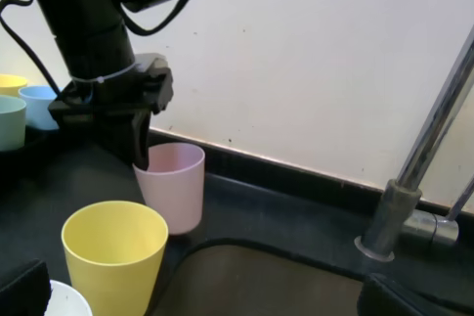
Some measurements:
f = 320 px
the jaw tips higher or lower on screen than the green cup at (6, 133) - lower
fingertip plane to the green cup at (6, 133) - 30.7 cm
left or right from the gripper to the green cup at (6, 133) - left
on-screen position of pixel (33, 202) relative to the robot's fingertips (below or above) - above
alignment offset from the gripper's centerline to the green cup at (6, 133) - left: 26.0 cm, down: 7.7 cm
